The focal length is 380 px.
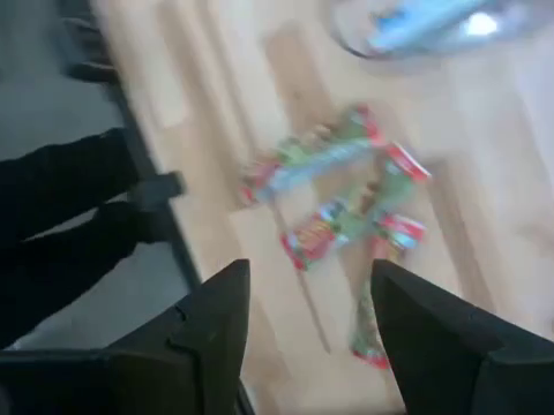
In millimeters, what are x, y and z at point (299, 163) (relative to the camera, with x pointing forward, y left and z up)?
(317, -19, 37)

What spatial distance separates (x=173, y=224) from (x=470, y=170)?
27.8cm

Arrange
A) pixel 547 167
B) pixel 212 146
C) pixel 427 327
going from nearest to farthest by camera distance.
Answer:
1. pixel 427 327
2. pixel 547 167
3. pixel 212 146

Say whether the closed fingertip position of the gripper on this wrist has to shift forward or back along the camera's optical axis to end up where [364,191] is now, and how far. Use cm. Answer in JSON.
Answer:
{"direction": "forward", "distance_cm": 20.2}

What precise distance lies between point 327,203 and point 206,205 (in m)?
0.120

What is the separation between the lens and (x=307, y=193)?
34.2cm

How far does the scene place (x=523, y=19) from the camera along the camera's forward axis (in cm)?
28.2

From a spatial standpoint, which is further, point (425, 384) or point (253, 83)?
point (253, 83)

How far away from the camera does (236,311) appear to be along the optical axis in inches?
3.31

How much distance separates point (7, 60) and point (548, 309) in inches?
65.37

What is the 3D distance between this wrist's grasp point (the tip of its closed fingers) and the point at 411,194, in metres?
0.237

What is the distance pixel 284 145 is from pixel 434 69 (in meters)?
0.136

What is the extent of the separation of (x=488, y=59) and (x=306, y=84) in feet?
0.477

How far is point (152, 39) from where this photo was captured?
0.362 metres

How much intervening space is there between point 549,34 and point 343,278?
0.251m

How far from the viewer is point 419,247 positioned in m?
0.323

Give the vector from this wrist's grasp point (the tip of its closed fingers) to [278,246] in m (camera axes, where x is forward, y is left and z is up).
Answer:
(0.247, 0.009, -0.018)

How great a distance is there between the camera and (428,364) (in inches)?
2.91

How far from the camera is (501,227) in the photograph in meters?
0.305

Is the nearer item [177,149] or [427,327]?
[427,327]

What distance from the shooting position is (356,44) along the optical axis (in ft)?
1.034

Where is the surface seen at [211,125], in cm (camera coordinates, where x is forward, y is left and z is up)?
(35.8, 6.2, 7.9)

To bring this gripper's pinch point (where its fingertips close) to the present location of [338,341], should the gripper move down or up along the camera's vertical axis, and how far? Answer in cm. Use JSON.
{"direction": "down", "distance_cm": 10.8}

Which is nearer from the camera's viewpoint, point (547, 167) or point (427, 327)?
point (427, 327)

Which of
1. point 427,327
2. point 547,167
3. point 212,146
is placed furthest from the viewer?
point 212,146

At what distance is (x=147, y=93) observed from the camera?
37.1 centimetres

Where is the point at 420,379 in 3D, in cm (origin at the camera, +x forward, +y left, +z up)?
(7.7, -3.0, -3.6)
